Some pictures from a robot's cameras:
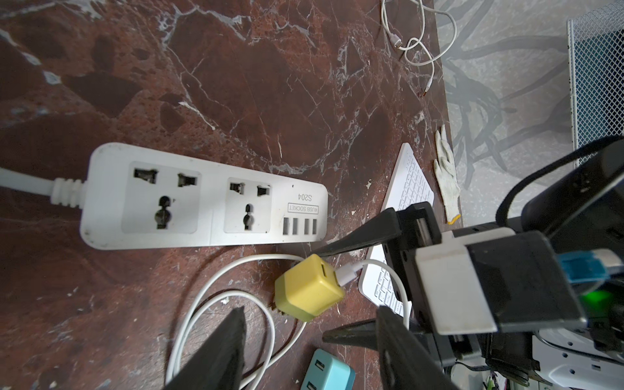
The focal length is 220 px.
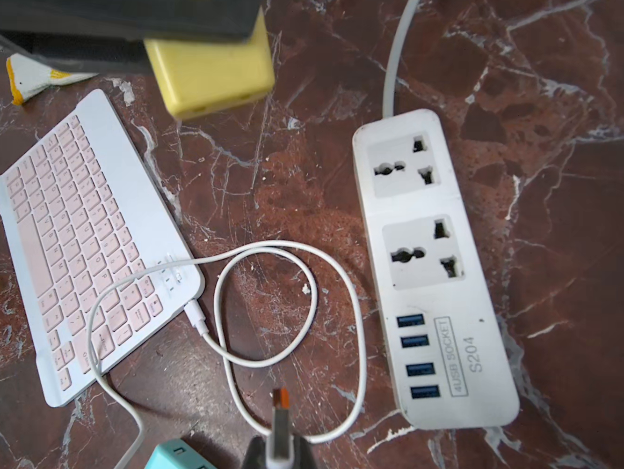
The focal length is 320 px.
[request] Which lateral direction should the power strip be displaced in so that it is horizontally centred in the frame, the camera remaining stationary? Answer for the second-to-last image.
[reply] right
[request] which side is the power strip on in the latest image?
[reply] right
